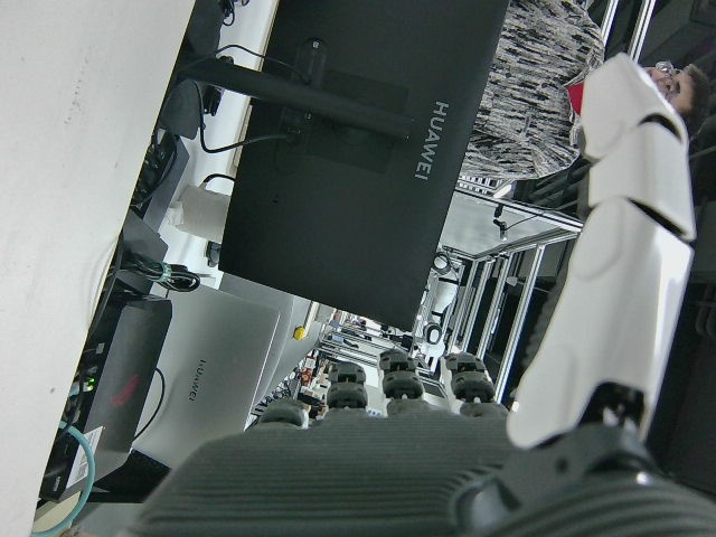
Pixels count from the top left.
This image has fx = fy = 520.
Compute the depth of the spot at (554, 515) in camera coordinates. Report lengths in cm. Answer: Maybe 6.8cm.
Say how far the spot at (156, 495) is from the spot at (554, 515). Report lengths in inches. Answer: Roughly 2.4in.
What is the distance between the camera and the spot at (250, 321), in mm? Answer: About 839mm.
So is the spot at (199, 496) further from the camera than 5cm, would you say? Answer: yes
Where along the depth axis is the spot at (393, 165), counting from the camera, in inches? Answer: 28.2in, roughly.
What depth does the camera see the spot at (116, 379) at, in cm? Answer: Approximately 69.9cm.
